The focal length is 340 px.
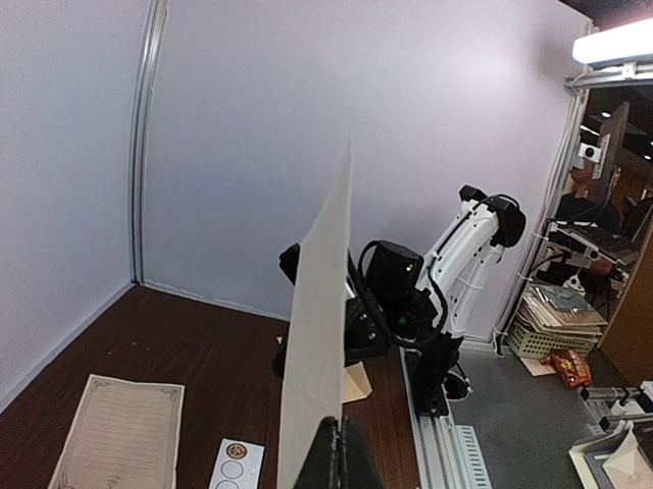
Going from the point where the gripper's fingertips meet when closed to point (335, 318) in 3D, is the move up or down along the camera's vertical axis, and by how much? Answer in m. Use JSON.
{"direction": "up", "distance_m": 0.035}

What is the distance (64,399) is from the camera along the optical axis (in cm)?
42.7

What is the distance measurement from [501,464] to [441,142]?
2.187ft

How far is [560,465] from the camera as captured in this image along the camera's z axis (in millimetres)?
482

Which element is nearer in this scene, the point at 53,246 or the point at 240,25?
the point at 53,246

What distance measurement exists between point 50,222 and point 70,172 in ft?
0.35

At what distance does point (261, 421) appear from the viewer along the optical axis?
523 millimetres

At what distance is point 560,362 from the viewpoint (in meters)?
0.76

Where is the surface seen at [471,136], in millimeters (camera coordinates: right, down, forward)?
(306, -266, 699)

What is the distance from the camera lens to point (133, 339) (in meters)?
0.62

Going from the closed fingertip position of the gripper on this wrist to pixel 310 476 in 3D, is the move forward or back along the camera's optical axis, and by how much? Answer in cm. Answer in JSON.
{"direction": "back", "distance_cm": 3.0}

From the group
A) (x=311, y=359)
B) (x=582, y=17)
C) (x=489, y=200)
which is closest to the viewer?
(x=311, y=359)

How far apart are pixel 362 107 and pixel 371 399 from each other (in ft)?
1.98

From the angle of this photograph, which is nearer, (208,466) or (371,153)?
(208,466)

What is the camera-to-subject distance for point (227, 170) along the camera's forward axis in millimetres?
759

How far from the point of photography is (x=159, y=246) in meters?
0.84

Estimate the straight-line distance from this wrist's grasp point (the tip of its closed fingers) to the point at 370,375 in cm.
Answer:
63.2

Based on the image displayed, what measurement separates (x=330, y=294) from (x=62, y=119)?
0.67m

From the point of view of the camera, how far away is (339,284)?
0.314 feet

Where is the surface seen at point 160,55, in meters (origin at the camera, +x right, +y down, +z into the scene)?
(-0.421, -0.480, 0.660)

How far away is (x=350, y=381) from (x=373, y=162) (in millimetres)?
467

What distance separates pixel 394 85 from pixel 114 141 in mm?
640

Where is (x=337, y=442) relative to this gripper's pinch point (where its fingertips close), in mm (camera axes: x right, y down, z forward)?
(-1, -6, -16)

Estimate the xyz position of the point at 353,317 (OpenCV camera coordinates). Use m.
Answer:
(0.017, 0.060, 0.327)

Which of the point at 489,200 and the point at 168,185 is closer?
the point at 489,200

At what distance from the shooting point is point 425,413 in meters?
0.59

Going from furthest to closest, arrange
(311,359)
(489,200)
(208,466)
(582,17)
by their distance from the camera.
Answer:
(582,17) > (489,200) > (208,466) > (311,359)
